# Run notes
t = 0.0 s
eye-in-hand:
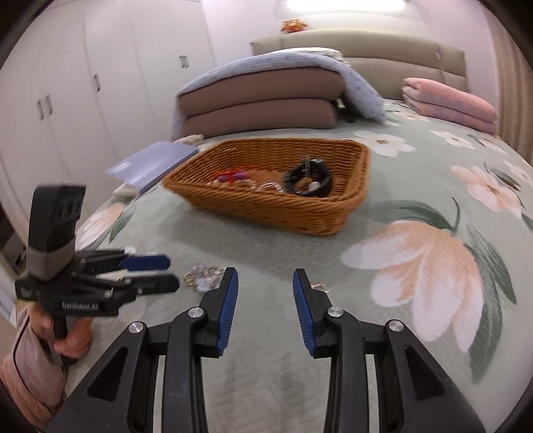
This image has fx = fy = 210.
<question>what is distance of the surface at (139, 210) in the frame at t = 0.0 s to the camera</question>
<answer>37.2 centimeters.</answer>
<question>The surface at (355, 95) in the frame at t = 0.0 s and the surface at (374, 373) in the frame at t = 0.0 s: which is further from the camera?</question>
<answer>The surface at (355, 95) in the frame at t = 0.0 s.</answer>
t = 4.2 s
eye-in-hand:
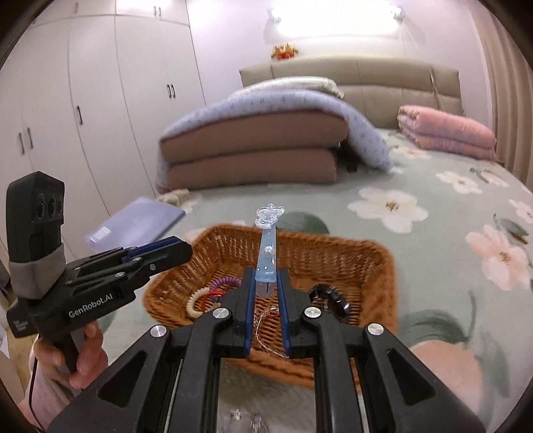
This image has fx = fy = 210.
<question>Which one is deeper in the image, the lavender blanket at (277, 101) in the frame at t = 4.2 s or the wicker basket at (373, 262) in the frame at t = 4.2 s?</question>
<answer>The lavender blanket.</answer>
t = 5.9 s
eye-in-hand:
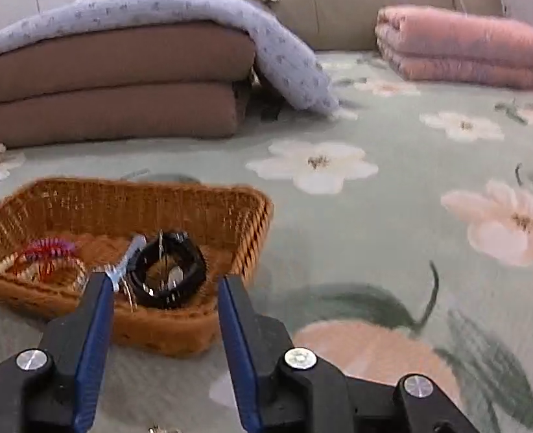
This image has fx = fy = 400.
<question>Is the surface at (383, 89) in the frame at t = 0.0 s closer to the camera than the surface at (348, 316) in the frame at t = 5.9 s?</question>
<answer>No.</answer>
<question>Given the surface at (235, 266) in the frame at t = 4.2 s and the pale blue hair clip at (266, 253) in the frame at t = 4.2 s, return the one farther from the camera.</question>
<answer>The surface at (235, 266) in the frame at t = 4.2 s.</answer>
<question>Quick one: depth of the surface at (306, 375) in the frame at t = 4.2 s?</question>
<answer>12.7 centimeters.</answer>
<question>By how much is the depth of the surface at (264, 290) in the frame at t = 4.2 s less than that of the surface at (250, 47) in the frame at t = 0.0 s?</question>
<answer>121.5 centimeters.</answer>
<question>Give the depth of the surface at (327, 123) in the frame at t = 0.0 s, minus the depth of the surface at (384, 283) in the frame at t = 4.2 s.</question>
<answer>39.2 centimeters.</answer>
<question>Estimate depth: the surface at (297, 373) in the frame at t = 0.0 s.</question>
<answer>12.1 centimeters.</answer>
